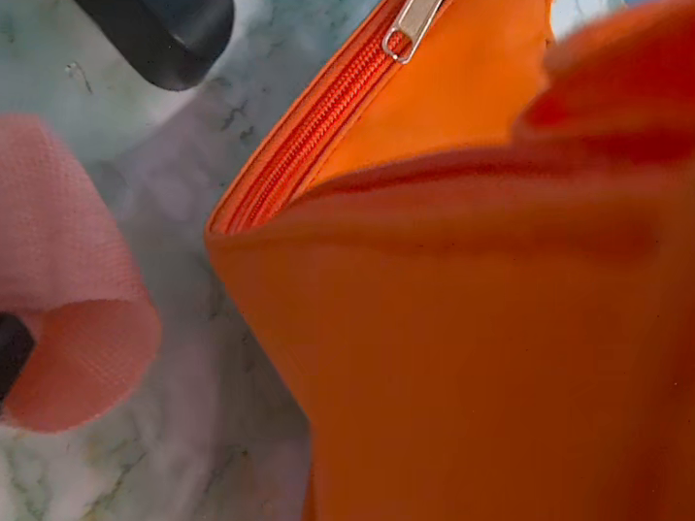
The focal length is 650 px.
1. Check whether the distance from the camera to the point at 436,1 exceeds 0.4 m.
Nope.
